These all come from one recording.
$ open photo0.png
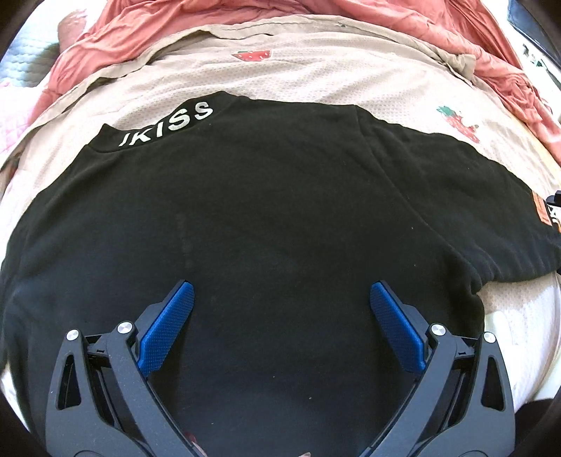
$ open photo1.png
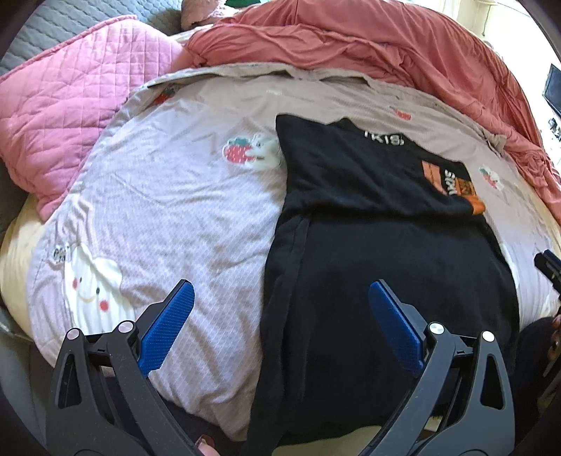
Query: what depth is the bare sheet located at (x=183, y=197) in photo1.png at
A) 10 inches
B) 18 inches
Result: A)
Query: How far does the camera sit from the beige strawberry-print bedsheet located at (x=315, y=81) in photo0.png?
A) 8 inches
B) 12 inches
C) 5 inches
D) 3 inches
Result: A)
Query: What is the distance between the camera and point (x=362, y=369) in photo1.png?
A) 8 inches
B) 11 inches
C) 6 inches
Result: C)
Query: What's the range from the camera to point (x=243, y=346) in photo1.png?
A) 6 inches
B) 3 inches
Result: A)
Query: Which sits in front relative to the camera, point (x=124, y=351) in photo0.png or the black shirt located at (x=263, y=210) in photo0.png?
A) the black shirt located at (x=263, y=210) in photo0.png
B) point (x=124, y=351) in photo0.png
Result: B)
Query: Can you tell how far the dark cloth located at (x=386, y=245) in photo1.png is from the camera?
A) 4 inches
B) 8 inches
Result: B)
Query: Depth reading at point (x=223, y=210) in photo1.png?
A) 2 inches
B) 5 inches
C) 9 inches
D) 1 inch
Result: C)
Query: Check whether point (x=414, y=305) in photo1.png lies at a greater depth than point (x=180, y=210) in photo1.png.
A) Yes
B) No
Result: B)
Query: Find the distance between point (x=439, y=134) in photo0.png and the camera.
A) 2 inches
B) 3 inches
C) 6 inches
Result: C)
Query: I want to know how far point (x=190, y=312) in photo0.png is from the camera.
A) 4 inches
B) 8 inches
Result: A)
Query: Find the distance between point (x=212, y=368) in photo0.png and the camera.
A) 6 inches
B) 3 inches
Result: B)
